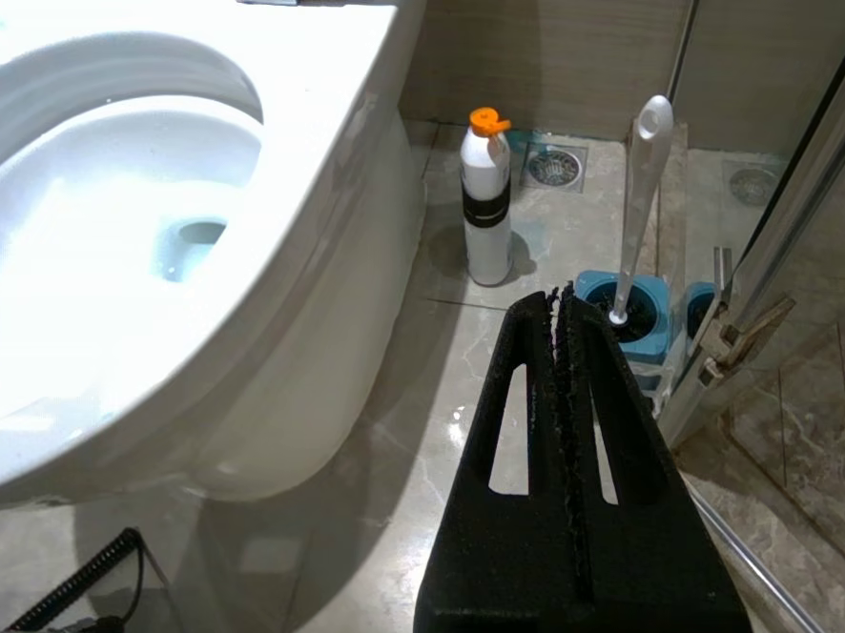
If both were the same real size, which would look bigger in the photo: the white cleaner bottle at (485, 146) or the floor drain at (553, 165)?
=> The white cleaner bottle.
For someone looking through this camera's viewfinder, is the floor drain at (553, 165) on their left or right?
=> Right.
If the floor drain at (553, 165) were knocked straight sideways toward the farther of the photo's left and right edges, which edge would it head for, right or left?
=> Left.
Moving the white cleaner bottle at (485, 146) and the floor drain at (553, 165) only sideways so that one eclipses the other as seen from the camera, which gets eclipsed, the white cleaner bottle at (485, 146) or the floor drain at (553, 165)?
=> The floor drain.
